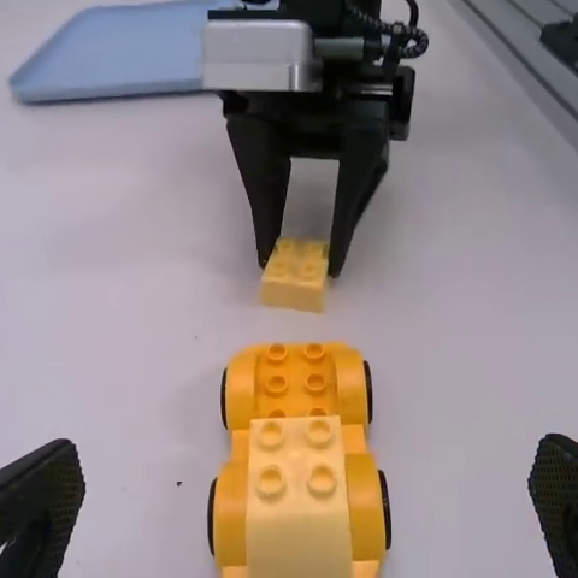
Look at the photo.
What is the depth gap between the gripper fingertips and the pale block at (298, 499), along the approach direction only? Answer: ~3.2 centimetres.
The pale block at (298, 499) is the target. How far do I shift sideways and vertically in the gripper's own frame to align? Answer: Left by 0.3 centimetres, down by 4.9 centimetres.
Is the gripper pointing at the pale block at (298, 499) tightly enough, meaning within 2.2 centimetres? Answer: No.
